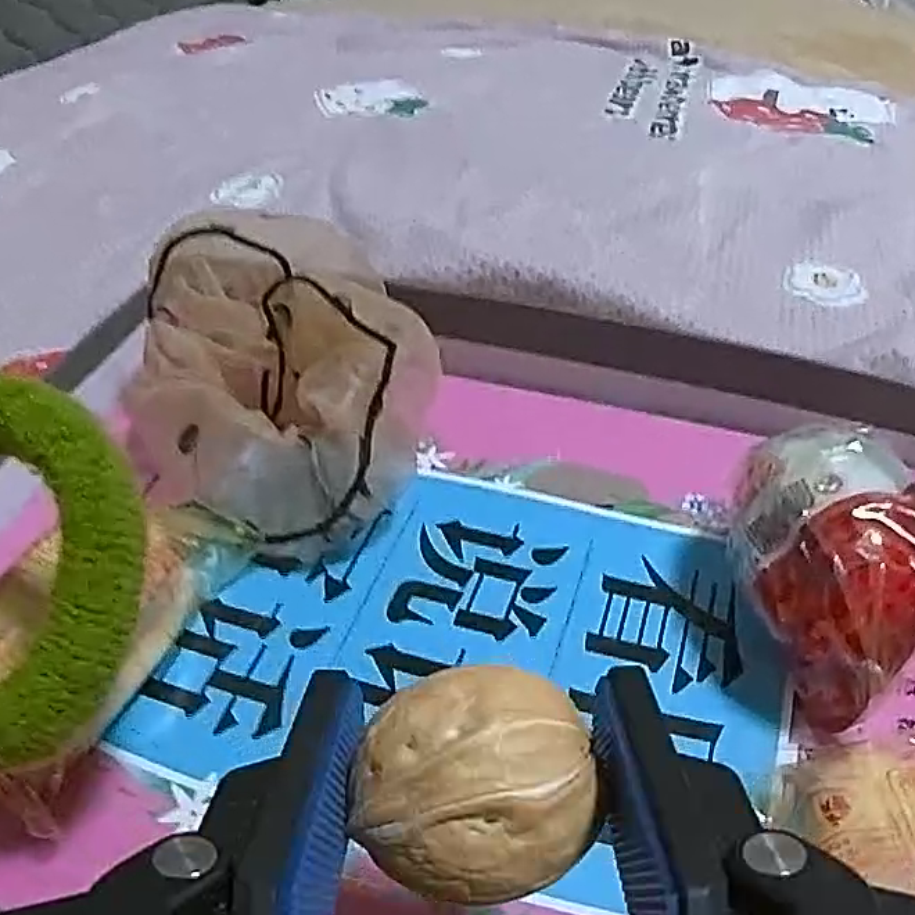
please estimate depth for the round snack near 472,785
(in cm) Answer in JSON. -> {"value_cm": 9.5}
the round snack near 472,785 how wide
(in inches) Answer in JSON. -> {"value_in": 1.2}
